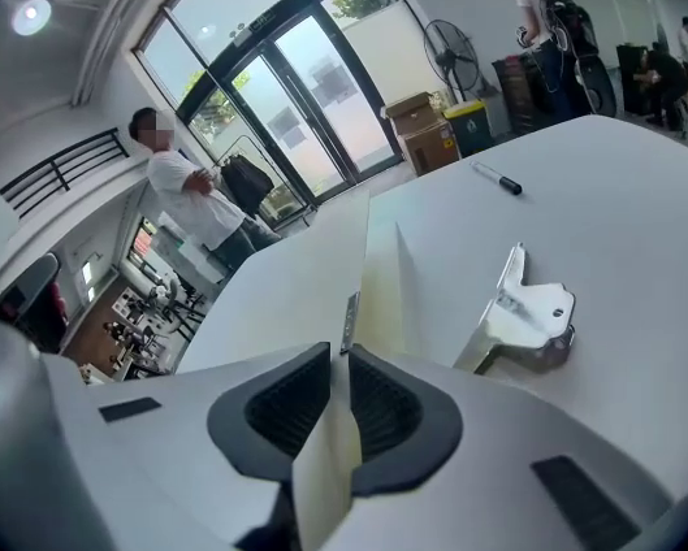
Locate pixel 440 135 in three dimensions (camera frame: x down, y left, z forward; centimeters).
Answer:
(-127.0, -90.5, 144.8)

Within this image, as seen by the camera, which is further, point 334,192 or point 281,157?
point 334,192

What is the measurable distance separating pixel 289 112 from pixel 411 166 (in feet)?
5.678

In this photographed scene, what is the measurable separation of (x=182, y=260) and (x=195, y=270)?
1.080ft

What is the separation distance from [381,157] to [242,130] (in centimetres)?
203.3

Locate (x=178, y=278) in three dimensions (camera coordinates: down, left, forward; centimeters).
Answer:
(18.9, 415.4, 413.6)

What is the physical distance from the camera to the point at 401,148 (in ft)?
7.358

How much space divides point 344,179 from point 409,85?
153.3 cm

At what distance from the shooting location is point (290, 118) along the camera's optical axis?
2055 millimetres

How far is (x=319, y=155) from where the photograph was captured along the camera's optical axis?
241.8 centimetres

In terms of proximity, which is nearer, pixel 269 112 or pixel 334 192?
pixel 269 112

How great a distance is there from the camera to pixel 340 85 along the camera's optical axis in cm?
172.9

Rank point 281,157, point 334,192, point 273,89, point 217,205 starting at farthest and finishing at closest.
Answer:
point 334,192
point 281,157
point 273,89
point 217,205

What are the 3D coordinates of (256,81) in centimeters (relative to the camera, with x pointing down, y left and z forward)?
(-243.3, 112.3, 167.0)

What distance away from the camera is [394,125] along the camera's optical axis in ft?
5.648

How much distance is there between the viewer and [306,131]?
218.3 centimetres

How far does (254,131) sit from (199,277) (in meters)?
2.980

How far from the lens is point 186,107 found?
70.26 inches

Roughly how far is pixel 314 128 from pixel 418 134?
4.622 feet

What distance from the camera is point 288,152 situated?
7.886 feet

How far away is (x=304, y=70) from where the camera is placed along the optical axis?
160.1cm

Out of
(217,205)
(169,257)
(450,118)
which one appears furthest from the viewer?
(169,257)

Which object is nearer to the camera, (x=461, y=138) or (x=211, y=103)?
(x=461, y=138)
